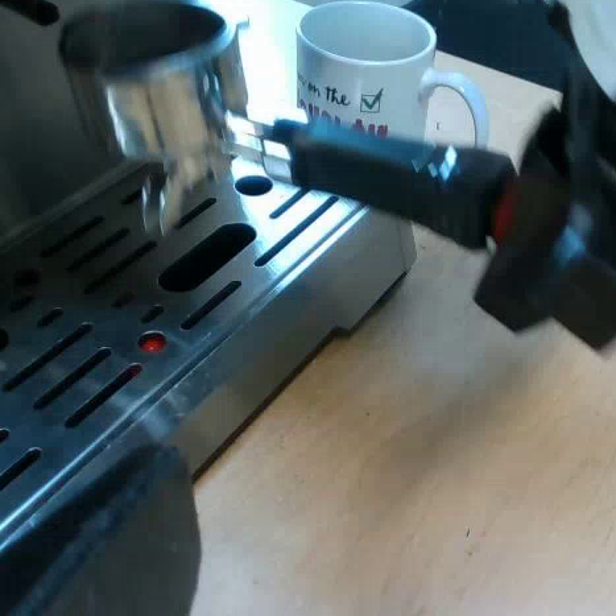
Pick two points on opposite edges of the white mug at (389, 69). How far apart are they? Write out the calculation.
True span ~ 9.7 cm
Opposite edges: (297, 59), (468, 79)
Span in the image = sqrt((468 - 297)**2 + (79 - 59)**2) = 172 px
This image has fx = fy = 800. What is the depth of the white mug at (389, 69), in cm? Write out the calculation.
Distance from the camera = focal length * true span / span in the image = 800 * 9.7 / 172 = 45.1 cm
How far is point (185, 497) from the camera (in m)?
0.117
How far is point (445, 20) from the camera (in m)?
1.060
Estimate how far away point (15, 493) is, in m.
0.268
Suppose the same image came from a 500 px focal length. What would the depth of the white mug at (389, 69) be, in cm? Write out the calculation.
Distance from the camera = focal length * true span / span in the image = 500 * 9.7 / 172 = 28.2 cm
